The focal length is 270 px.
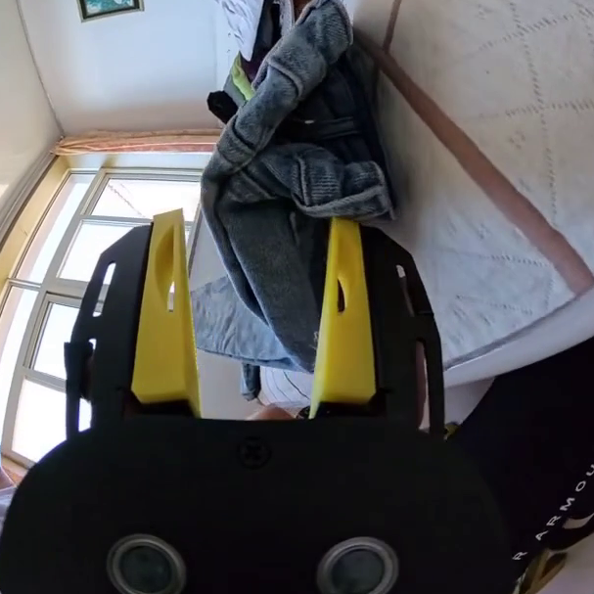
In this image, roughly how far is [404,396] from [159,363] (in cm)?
6.4

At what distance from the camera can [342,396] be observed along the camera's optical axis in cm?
6.8

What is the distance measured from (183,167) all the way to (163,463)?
254.7 cm

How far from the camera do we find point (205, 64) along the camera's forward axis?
151.0 centimetres

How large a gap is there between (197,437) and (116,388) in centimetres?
2.7

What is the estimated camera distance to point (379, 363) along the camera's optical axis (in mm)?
74

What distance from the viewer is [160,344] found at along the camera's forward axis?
6.9 centimetres

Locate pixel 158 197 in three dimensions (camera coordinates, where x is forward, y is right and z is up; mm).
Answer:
(2053, -1189, 834)

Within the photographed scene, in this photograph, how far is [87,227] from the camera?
193.1 centimetres

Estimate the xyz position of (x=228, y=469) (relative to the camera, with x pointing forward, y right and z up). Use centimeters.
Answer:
(4.8, -1.2, -3.4)

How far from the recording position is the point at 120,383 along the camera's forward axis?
0.060 m

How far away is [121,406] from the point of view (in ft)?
0.186

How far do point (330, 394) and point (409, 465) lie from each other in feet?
0.084

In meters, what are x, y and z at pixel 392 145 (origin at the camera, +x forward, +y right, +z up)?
(0.165, 0.069, 0.100)

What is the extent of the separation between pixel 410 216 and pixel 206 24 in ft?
7.281

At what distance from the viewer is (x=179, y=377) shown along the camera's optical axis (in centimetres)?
6.5

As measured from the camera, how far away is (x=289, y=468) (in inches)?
1.95
